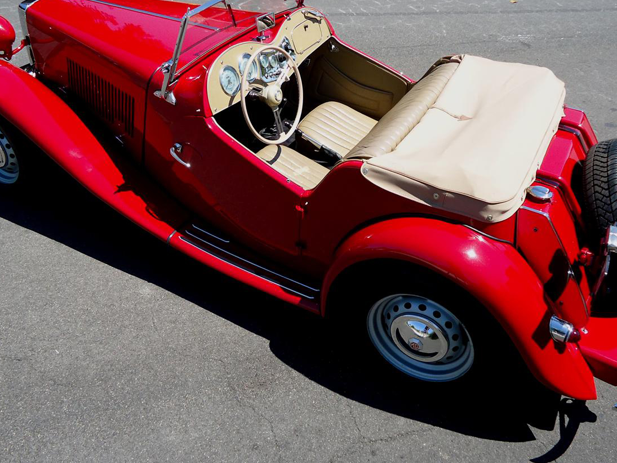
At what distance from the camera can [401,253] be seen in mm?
2812

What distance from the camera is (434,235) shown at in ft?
9.19

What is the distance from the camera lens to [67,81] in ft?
13.4

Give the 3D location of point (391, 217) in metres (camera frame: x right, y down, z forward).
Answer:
(0.42, -0.07, 2.97)

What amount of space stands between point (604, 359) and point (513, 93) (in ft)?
5.02

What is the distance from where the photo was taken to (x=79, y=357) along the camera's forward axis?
3337 mm

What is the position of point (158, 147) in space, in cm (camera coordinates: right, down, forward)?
(-94, -53, 366)

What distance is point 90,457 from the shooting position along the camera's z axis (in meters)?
2.90

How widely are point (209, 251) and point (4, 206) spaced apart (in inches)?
70.2

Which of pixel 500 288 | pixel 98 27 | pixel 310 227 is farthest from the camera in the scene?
pixel 98 27

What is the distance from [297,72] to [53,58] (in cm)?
183

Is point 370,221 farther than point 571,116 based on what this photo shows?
No

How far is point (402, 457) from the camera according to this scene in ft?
9.98

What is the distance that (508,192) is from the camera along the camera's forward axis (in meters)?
2.71

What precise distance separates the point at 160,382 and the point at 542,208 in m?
2.19

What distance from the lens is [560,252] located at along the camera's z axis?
2813 millimetres

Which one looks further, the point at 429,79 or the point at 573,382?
the point at 429,79

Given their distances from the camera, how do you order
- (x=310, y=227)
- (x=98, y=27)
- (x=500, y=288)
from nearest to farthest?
(x=500, y=288) < (x=310, y=227) < (x=98, y=27)

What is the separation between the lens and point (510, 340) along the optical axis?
9.23ft

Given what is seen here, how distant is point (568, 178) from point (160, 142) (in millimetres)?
2364

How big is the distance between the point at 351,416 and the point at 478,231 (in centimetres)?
122

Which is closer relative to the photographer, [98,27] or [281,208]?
[281,208]

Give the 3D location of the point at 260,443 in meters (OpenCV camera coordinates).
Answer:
(-0.25, 1.08, 3.04)
